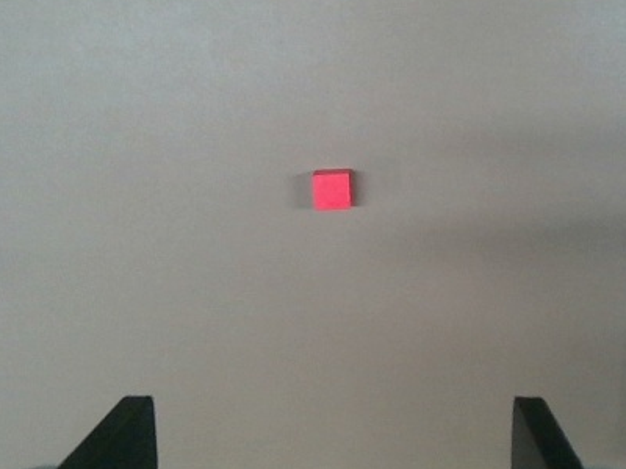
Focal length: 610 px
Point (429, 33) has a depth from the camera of 56 cm.
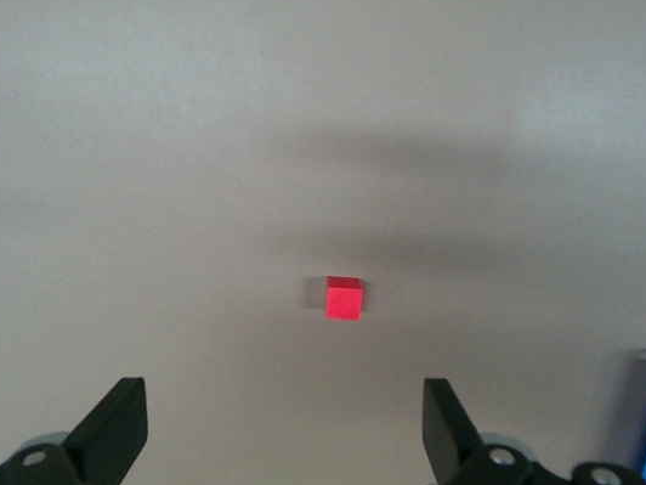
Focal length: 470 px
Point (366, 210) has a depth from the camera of 48 cm.
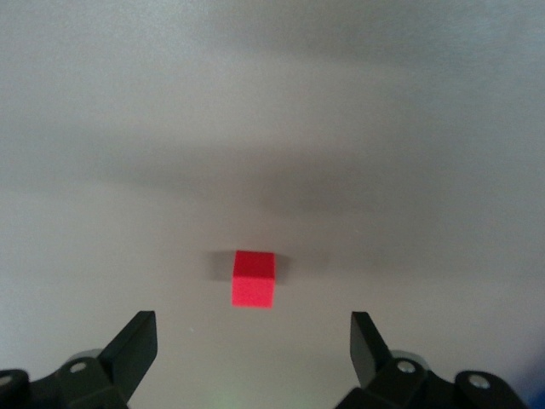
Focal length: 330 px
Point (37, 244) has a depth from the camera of 28 cm.
